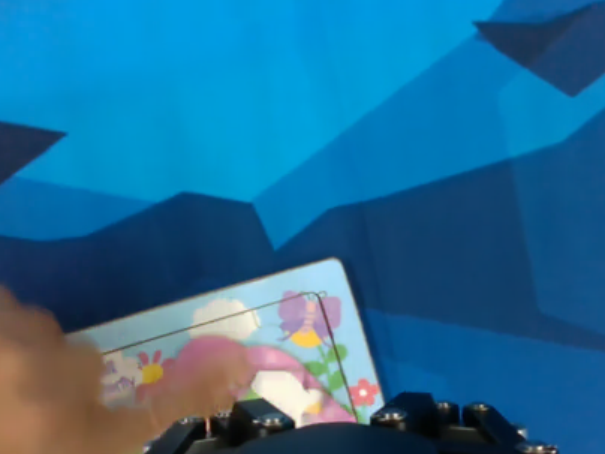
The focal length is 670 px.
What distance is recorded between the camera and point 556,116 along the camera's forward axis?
0.29 m

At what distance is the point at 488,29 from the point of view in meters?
0.28

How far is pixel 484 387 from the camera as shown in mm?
309

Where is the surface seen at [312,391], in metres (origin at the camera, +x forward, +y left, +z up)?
(0.307, -0.004, -0.075)

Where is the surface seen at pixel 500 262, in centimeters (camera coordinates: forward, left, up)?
(30.0, -8.9, -1.6)

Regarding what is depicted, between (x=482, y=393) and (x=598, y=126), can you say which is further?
(x=482, y=393)

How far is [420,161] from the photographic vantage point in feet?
0.96

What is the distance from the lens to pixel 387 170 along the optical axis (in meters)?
0.29

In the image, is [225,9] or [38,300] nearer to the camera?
[225,9]

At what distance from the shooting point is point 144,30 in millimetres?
291

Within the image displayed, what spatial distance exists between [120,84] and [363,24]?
0.11 meters

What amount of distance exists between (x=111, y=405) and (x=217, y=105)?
0.465ft

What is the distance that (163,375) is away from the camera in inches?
12.14

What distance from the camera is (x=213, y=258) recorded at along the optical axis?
11.99 inches

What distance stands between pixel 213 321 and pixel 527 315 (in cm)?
14.2

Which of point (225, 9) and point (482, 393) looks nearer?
point (225, 9)

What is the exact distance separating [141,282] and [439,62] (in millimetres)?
163

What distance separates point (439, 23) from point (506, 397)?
17.1 cm

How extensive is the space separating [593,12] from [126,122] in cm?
20.5

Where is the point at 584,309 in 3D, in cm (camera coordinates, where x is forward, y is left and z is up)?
(30.1, -12.8, -3.7)

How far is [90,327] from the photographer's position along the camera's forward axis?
31.1 cm
